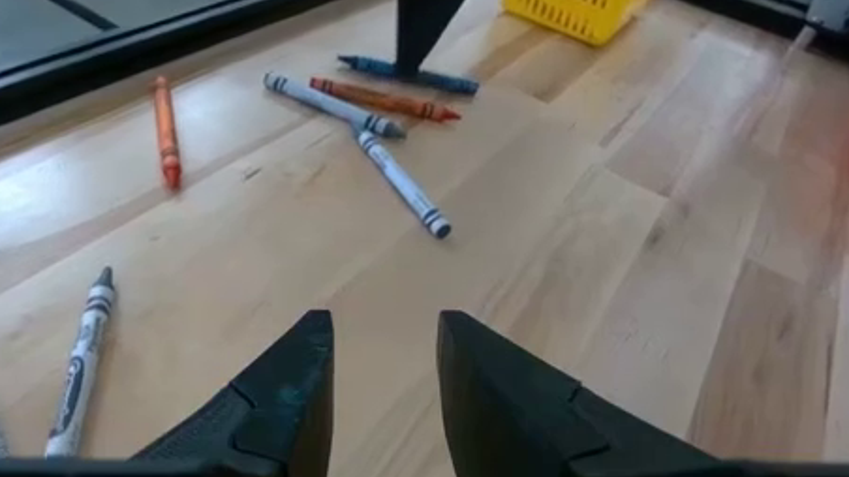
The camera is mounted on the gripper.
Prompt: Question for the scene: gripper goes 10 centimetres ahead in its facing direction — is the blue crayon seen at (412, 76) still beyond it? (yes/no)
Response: Yes

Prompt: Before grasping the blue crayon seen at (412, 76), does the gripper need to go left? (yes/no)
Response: No

